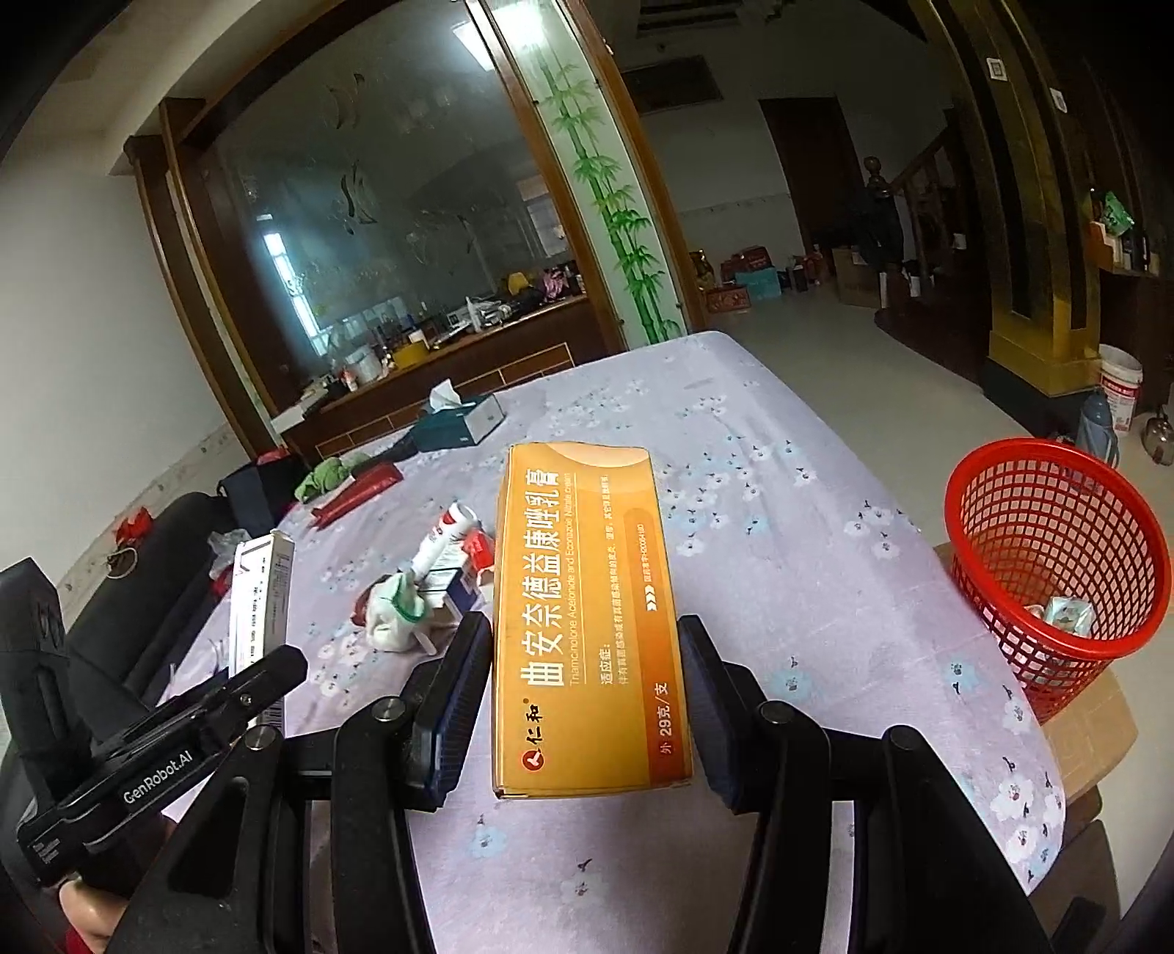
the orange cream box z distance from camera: 113 millimetres.
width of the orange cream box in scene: 47 millimetres.
